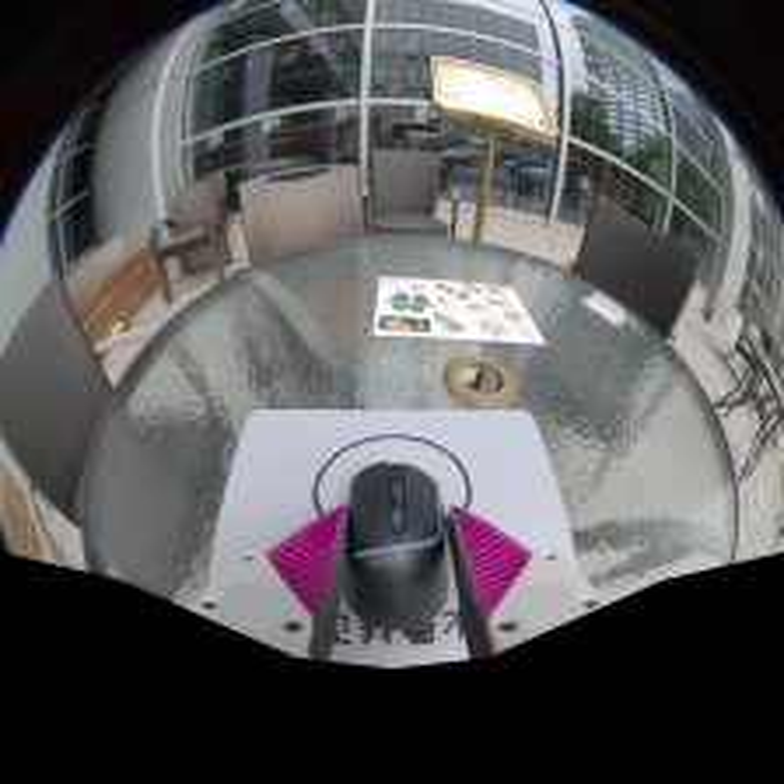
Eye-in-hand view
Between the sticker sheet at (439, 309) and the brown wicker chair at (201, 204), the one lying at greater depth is the brown wicker chair.
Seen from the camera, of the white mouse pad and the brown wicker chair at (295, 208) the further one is the brown wicker chair.
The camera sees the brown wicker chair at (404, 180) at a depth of 190.7 centimeters.
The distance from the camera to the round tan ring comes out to 30.8 centimeters.
